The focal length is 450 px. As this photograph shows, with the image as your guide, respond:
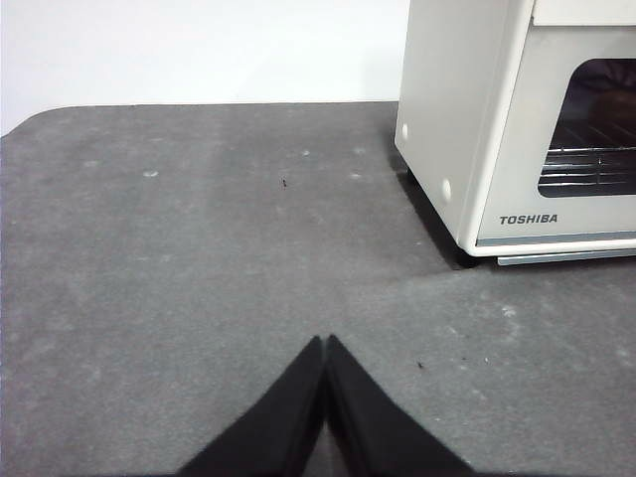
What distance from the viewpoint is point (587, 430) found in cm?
23.5

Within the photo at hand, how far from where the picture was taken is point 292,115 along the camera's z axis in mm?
658

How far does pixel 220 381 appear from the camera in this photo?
0.26 meters

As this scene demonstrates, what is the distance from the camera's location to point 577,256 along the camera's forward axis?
33.9cm

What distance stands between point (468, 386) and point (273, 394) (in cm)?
19.8

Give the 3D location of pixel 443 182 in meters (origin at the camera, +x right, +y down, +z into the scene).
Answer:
(0.091, -0.044, 0.351)

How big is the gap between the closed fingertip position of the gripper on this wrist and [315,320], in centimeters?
18.0

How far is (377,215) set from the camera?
1.379 ft

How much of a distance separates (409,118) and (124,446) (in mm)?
352

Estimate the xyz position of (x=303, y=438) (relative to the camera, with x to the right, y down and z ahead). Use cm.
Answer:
(-0.4, 3.9, 8.8)

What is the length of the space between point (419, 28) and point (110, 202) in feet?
1.07

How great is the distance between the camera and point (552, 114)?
0.893 feet

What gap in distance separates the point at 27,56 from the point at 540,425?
0.75m

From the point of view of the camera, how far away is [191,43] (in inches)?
25.45

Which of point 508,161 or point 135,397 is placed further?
point 508,161

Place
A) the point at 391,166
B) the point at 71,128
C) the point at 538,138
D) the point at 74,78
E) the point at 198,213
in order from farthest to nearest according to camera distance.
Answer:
the point at 74,78 → the point at 71,128 → the point at 391,166 → the point at 198,213 → the point at 538,138

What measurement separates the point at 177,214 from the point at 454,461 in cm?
38.8

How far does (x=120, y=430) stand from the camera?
0.758 feet

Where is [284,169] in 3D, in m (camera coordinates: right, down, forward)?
(-0.046, -0.078, 0.505)

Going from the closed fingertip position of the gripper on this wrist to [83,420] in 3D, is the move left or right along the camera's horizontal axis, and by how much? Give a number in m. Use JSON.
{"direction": "left", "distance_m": 0.127}

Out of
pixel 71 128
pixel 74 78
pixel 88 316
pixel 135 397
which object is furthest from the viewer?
pixel 74 78

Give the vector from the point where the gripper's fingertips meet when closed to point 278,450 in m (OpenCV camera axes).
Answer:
(-0.008, 0.004, -0.051)

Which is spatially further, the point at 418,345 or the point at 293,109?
the point at 293,109

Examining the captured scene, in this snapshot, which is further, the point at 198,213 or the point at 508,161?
the point at 198,213

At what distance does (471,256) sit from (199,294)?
0.21 metres

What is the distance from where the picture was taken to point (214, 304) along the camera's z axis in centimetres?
31.3

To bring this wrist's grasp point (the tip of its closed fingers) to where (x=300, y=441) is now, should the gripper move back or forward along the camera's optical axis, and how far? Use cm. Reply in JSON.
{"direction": "back", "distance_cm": 3.7}
